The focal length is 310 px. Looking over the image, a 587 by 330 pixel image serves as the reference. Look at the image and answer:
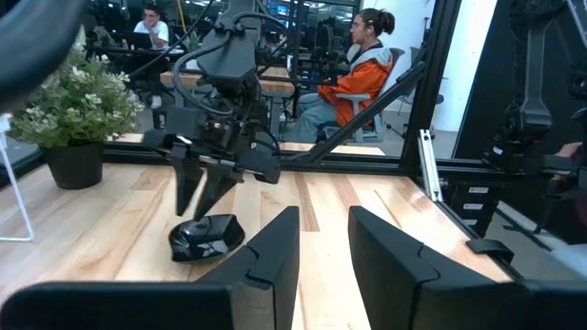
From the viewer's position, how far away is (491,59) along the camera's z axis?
2231 mm

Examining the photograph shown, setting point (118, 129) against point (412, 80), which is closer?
point (118, 129)

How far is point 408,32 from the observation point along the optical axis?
146.09 inches

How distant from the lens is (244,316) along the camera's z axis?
3.8cm

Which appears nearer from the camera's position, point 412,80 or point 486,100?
point 412,80

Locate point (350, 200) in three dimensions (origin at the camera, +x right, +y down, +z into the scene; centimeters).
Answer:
(10.1, 6.2, 54.1)

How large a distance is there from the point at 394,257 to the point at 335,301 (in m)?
0.288

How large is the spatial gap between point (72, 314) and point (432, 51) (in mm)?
643

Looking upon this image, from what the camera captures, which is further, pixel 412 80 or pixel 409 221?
pixel 412 80

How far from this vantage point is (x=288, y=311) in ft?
0.256

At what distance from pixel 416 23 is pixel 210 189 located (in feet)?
13.338

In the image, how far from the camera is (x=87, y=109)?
43.0 cm

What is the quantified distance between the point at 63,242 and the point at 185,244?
6.30 inches

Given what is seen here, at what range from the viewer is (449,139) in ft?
10.523

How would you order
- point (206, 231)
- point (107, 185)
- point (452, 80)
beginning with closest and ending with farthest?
point (206, 231) < point (107, 185) < point (452, 80)

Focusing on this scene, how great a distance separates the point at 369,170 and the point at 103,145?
498 mm

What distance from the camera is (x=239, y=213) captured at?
18.59 inches

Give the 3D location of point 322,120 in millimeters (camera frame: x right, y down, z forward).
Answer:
(181, -272, 1884)

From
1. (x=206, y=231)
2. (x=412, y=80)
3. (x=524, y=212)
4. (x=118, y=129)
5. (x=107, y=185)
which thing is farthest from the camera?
(x=524, y=212)

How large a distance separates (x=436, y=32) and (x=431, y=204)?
0.313 metres

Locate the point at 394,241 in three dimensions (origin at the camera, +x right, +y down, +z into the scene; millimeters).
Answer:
(25, 19, 76)

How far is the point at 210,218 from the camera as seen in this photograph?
0.395m

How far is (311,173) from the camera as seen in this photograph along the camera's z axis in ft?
2.078
